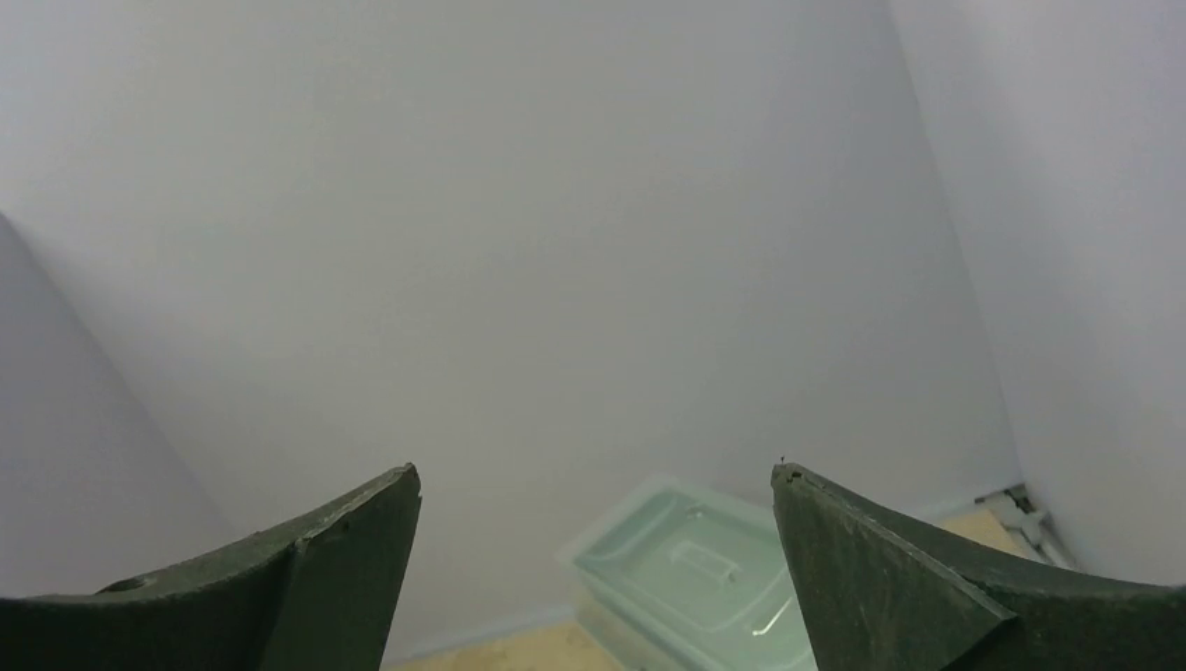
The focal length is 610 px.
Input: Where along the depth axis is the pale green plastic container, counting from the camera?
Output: 0.62 meters
